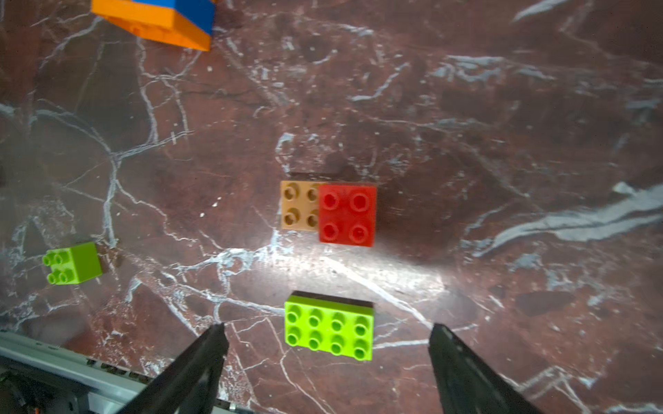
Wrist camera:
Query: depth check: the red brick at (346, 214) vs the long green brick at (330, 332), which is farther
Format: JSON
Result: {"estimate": "long green brick"}
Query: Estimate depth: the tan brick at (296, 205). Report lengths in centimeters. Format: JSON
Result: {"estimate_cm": 15.7}
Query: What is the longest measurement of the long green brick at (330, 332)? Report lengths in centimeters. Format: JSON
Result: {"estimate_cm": 6.2}
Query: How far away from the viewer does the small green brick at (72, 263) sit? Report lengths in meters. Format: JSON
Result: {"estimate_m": 0.208}
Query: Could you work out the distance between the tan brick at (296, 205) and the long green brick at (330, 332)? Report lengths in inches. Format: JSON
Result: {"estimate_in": 3.5}
